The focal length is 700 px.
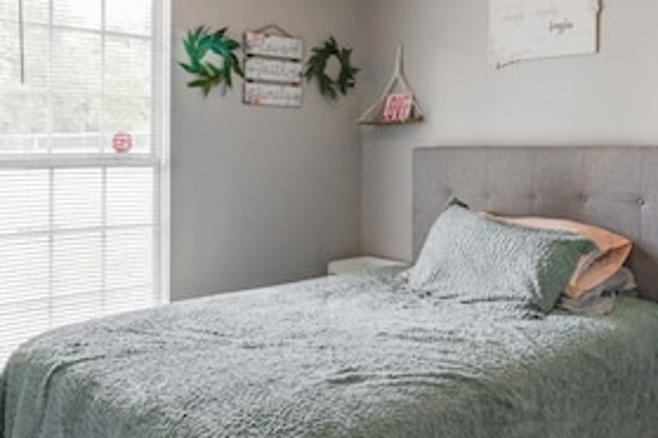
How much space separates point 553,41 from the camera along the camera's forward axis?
3209mm

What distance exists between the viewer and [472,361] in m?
2.00

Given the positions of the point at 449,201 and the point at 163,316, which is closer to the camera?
the point at 163,316

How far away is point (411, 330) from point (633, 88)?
154cm

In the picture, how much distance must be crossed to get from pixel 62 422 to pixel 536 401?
130 centimetres

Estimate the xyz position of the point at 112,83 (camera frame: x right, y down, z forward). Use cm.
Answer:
(-102, -65, 330)

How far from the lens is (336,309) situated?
2.64 metres

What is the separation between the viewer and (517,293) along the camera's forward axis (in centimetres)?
258

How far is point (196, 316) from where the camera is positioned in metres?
2.53

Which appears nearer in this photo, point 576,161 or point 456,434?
point 456,434

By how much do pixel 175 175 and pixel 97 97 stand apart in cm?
53

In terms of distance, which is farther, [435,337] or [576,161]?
[576,161]

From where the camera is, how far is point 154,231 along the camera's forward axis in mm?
3502

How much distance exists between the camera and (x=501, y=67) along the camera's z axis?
3.45 meters

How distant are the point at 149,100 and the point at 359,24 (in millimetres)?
1456

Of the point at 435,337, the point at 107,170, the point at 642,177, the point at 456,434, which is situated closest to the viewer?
the point at 456,434

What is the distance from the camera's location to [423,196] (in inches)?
147

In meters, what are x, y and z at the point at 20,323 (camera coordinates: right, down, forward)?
(-1.34, 0.45, 3.14)

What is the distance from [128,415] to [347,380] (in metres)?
0.54

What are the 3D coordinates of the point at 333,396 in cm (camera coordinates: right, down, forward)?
(1, 43, 173)

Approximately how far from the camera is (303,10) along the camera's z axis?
12.8 ft

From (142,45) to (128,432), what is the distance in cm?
216

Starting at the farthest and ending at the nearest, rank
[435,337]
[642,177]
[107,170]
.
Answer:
[107,170], [642,177], [435,337]
